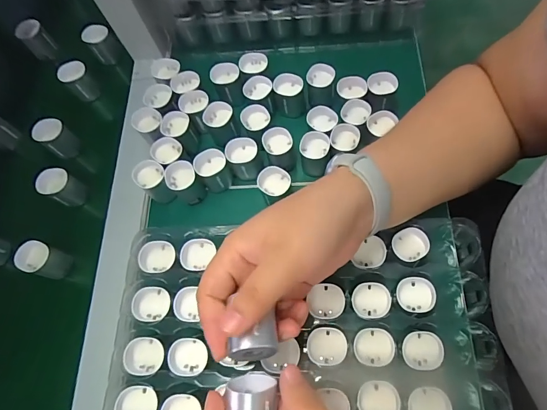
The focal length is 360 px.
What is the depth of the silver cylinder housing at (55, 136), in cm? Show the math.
Endpoints: (35, 123), (79, 152)
Actual size ≈ 5.8 cm
Apparent size = √((79 - 35)² + (152 - 123)²) = 53 px
Distance = focal length × actual size / apparent size = 360 × 5.8 / 53 = 39.4 cm
